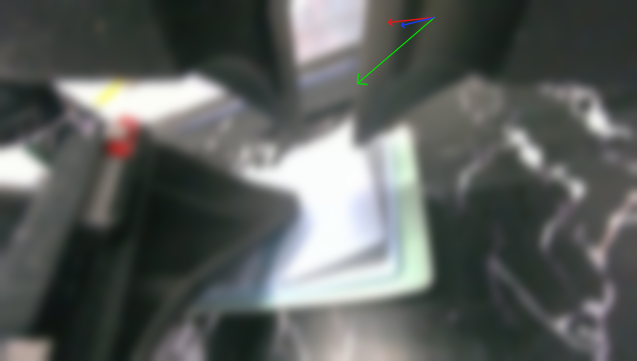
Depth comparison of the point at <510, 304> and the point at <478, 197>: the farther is the point at <478, 197>.
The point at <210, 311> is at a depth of 15.8 centimeters.
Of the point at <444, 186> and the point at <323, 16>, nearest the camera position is the point at <444, 186>.
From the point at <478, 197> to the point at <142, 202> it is 13.8 centimeters.
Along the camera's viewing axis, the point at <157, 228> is 12.8 centimeters out.
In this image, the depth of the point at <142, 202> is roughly 11.7 centimeters.
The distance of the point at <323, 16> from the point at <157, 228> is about 48.5 centimeters.
